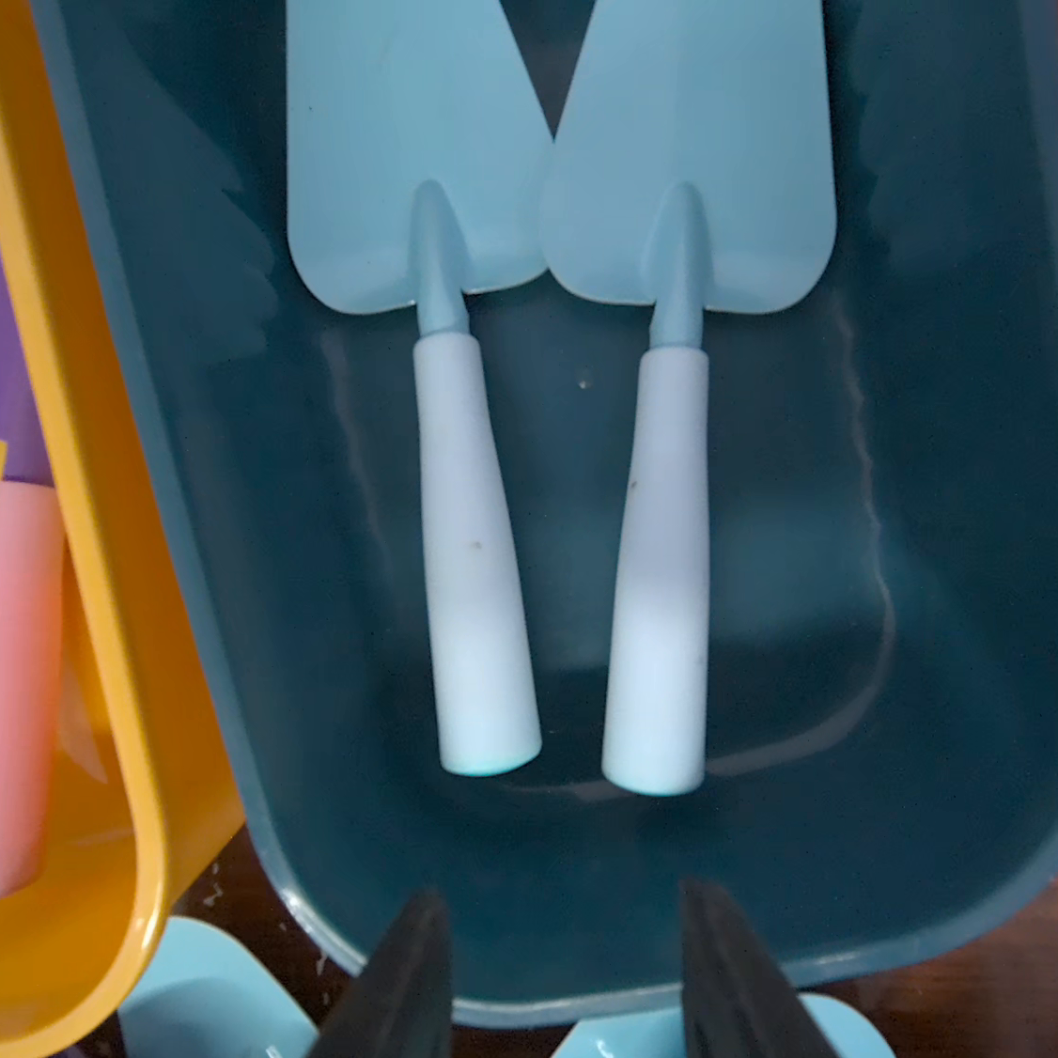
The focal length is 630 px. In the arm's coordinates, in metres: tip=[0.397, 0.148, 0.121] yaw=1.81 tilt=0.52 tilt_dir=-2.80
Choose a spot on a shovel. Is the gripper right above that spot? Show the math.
Shovel: at (686, 209)
Spot straight below the gripper: (545, 773)
Gap right in the image: about 0.035 m
Gap up in the image: about 0.134 m
Image right, in the arm's axes = (cos(yaw), sin(yaw)) = (cos(1.81), sin(1.81)) = (-0.237, 0.972)
Image up, in the arm's axes = (-sin(yaw), cos(yaw)) = (-0.972, -0.237)
Move = gap right * image right + gap up * image up = 0.035 * (-0.237, 0.972) + 0.134 * (-0.972, -0.237) = (-0.139, 0.002) m
Target = tip + move = (0.397, 0.148) + (-0.139, 0.002) = (0.258, 0.150) m
Length of the move = sqrt((-0.139)^2 + 0.002^2) = 0.139 m
Lined up (within 0.02 m)? 0.139 >= 0.02, so no
